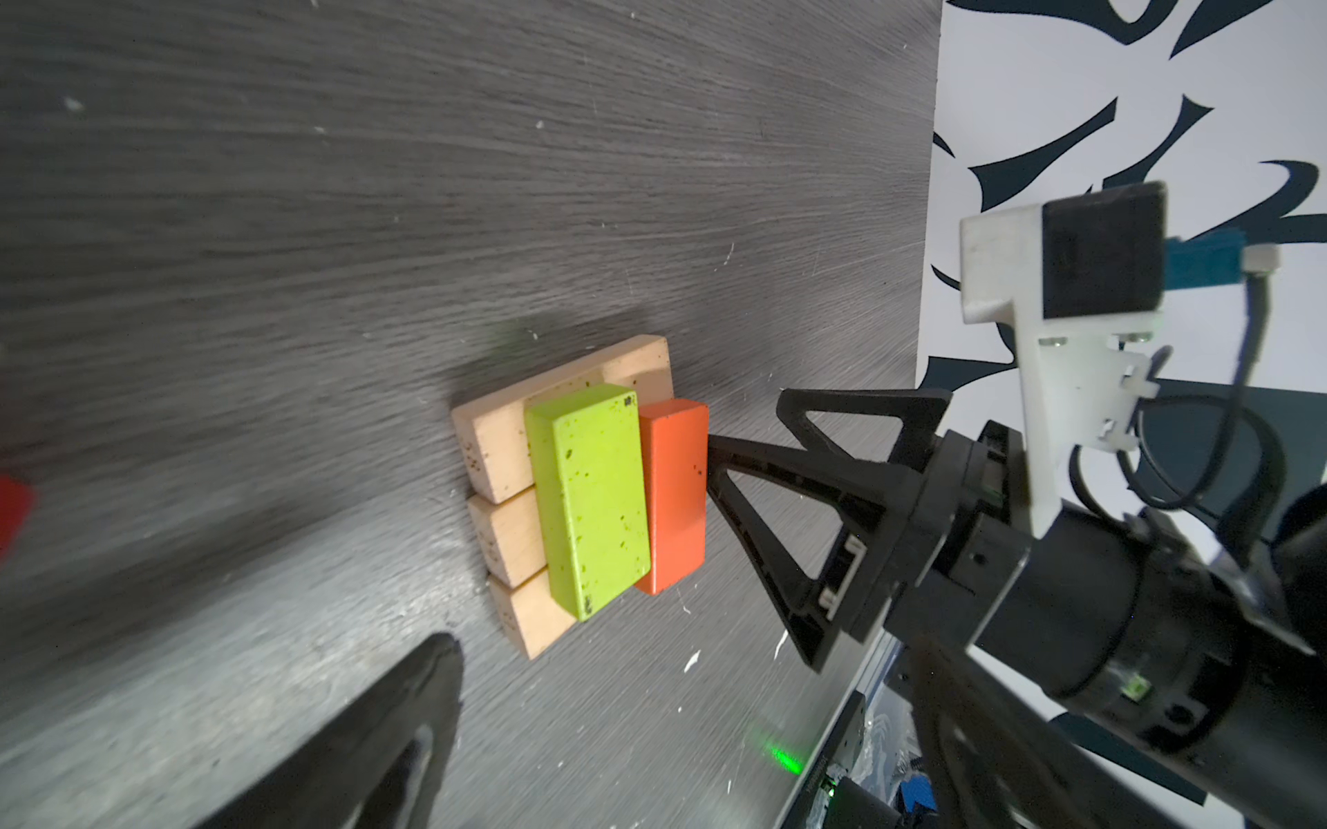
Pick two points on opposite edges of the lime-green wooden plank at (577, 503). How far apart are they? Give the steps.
Physical size ~ 3.2 cm
Edge pixels: (537, 509), (645, 494)
Size in the image = sqrt((645 - 537)**2 + (509 - 494)**2) = 109 px
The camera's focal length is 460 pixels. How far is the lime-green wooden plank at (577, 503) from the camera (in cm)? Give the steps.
Distance from the camera = focal length * physical size / size in the image = 460 * 3.2 / 109 = 13.5 cm
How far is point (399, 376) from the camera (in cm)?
11.7
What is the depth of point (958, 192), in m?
0.480
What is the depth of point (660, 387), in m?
0.170
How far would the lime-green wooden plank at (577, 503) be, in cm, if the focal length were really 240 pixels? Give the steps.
Distance from the camera = focal length * physical size / size in the image = 240 * 3.2 / 109 = 7.0 cm
